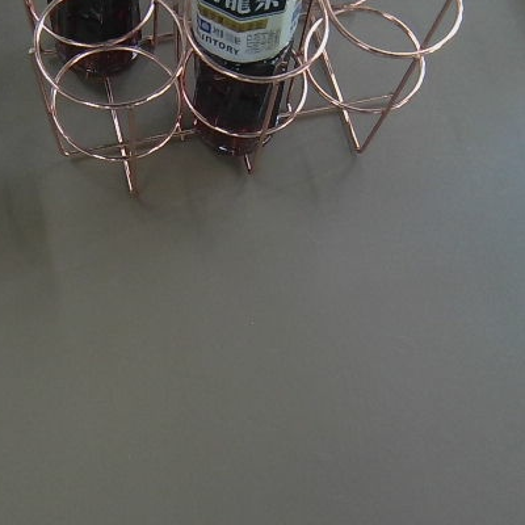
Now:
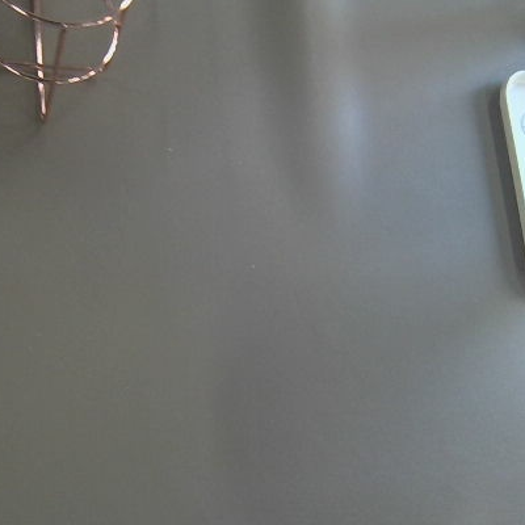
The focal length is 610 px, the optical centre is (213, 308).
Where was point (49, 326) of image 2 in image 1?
[509, 351]
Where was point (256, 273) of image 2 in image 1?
out of view
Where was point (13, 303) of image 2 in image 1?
[477, 338]
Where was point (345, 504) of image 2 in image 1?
out of view
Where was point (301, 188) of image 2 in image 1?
out of view
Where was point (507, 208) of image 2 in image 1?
out of view
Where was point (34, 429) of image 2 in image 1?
out of view
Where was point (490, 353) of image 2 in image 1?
out of view
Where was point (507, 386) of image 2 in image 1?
out of view
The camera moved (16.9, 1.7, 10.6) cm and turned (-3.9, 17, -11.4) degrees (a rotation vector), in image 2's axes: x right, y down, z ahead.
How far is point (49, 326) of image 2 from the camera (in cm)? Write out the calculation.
Same point in image 1: (509, 351)
Lens distortion: small
With the camera's turn undone = (509, 351) rotated by (3.9, -17, 11.4) degrees = (300, 343)
Parallax in x = 300 - 49 = 251 px
Pixels from centre = 300 - 213 = 87 px
Depth = (focal length * move right - pixels from centre * move ahead) / parallax = (610 * 16.9 - 87 * 10.6) / 251 = (10309 - 922.2) / 251 = 9386.8 / 251 = 37.4 cm
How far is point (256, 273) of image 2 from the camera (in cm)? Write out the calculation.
Same point in image 1: out of view, so can't triangulate
Depth: about 44.2 cm
